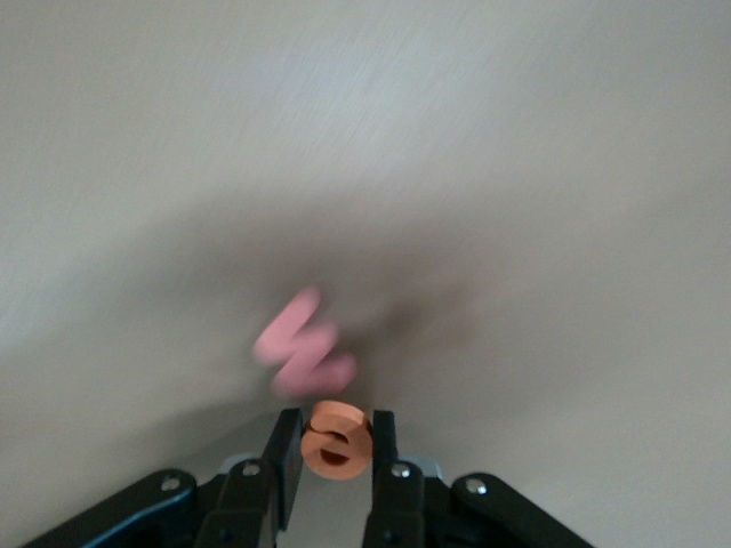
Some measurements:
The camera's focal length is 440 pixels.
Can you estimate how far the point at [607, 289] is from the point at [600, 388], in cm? 3.9 centimeters
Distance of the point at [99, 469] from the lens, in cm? 16.6 centimeters
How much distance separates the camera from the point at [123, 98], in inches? 5.6 inches
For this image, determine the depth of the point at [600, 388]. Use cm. 16.7 centimeters
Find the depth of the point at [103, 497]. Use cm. 16.8 centimeters
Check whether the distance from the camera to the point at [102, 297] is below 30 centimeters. yes
